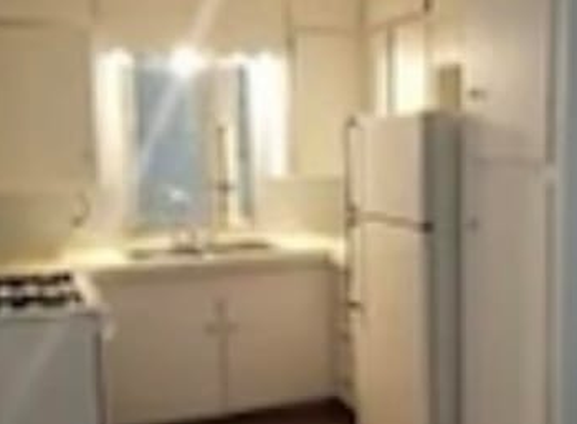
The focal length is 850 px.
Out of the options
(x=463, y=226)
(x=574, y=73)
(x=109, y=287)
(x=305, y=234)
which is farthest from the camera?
(x=305, y=234)

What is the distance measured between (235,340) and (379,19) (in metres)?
1.85

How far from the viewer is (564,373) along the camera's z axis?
2.71 meters

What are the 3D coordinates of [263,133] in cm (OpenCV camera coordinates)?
(-14, -44, 484)

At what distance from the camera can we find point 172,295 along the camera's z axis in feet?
13.5

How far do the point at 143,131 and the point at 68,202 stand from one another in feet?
1.82

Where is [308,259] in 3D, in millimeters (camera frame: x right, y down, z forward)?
(101, 238, 4308)

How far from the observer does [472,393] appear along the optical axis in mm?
3211

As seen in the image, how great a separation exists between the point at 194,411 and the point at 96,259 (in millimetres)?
889

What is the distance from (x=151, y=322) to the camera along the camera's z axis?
13.4 ft

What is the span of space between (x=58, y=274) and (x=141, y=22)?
1.40 meters

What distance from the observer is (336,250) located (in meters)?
4.31

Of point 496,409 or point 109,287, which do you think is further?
point 109,287

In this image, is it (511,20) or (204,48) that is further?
(204,48)

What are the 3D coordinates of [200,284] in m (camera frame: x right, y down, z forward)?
(-0.42, 0.35, 4.15)

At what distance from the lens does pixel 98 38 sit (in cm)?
437

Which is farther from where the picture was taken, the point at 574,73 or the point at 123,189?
the point at 123,189

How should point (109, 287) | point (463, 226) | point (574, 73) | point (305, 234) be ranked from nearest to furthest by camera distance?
point (574, 73), point (463, 226), point (109, 287), point (305, 234)

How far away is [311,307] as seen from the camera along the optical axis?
4349mm

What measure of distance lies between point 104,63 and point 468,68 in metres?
2.15

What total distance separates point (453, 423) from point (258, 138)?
6.98 feet

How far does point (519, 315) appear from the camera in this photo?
2.89 metres

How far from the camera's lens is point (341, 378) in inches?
173
